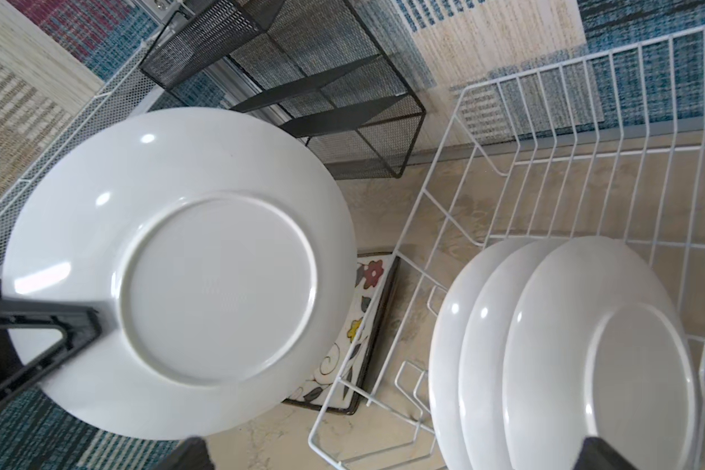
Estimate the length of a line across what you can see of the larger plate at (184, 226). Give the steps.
Actual size ≈ 17.8 cm
Edges: (123, 122), (244, 421)
Apparent size = √((244 − 123)² + (421 − 122)²) = 323 px
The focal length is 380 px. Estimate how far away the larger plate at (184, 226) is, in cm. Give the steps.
Depth = focal length × actual size ÷ apparent size = 380 × 17.8 ÷ 323 = 20.9 cm
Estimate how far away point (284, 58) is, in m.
0.670
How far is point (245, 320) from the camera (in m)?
0.229
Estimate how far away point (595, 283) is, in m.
0.247
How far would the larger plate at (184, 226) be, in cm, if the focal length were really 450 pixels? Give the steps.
Depth = focal length × actual size ÷ apparent size = 450 × 17.8 ÷ 323 = 24.8 cm
